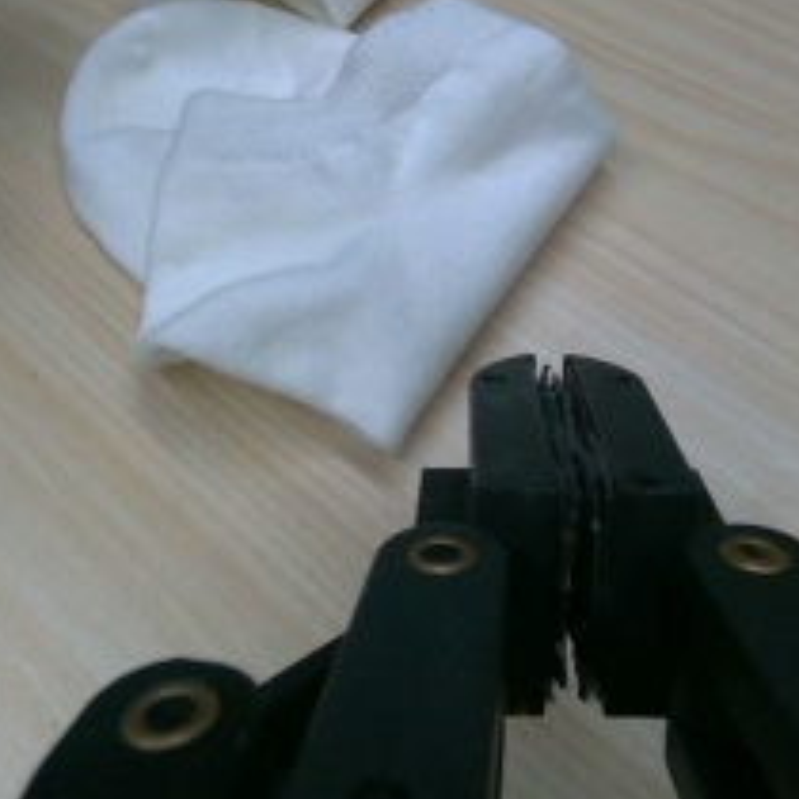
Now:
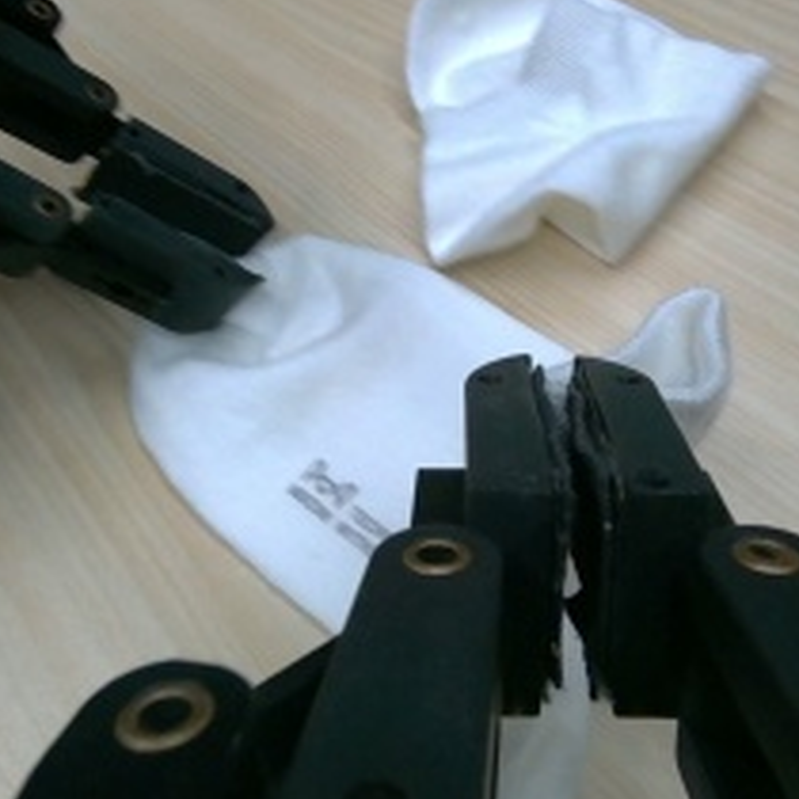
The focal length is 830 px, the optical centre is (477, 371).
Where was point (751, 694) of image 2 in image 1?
on the gripper
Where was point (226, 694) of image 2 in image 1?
on the gripper
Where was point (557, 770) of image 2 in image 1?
out of view
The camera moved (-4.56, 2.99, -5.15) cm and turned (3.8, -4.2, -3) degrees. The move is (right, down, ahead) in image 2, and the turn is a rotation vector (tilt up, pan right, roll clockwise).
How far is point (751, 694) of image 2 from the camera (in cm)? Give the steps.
Same point in image 1: it moves with the camera, so can't triangulate
Depth by eye ≈ 5.7 cm
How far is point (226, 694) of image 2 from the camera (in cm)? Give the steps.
Same point in image 1: it moves with the camera, so can't triangulate
Depth by eye ≈ 5.6 cm
